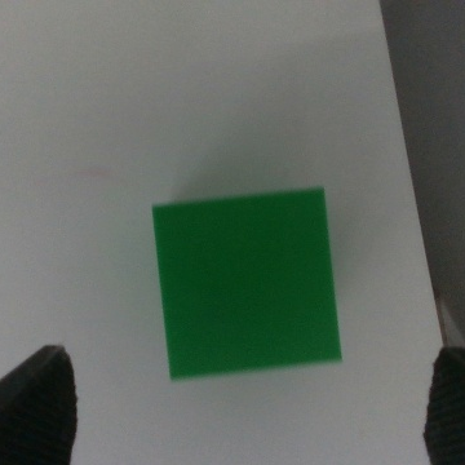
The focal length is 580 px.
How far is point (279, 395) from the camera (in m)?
0.212
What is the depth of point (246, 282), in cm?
16.1
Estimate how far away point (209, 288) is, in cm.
16.1
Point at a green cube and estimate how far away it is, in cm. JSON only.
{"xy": [246, 282], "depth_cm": 16.1}
